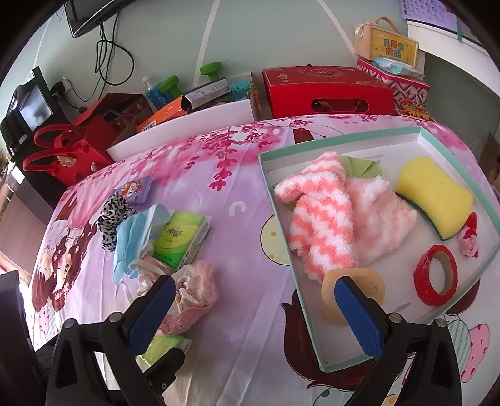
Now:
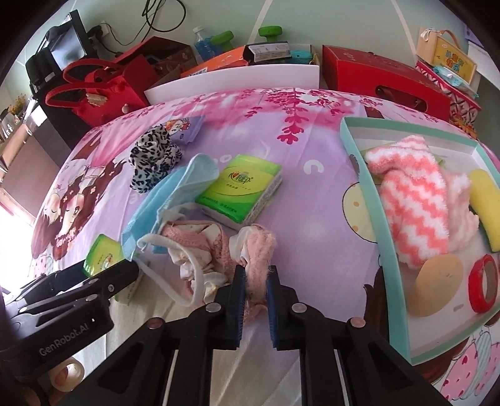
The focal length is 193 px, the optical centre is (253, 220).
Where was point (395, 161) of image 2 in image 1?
[298, 189]
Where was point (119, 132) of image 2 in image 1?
[90, 193]
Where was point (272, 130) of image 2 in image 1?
[205, 179]
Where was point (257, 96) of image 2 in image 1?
[196, 145]
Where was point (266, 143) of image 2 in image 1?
[200, 193]
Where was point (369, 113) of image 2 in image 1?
[297, 135]
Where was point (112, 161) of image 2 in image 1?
[89, 222]
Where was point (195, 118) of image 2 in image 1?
[146, 179]
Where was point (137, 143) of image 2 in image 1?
[102, 210]
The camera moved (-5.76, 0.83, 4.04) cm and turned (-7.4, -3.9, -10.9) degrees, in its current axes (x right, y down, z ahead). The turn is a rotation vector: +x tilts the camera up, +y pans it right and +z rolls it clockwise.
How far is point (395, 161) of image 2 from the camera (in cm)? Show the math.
Same point in image 1: (298, 189)
Lens distortion: too large to triangulate
Depth by eye ≈ 12.0 cm
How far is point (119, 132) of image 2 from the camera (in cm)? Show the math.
Same point in image 1: (90, 193)
Lens distortion: too large to triangulate
Depth by eye ≈ 30.8 cm
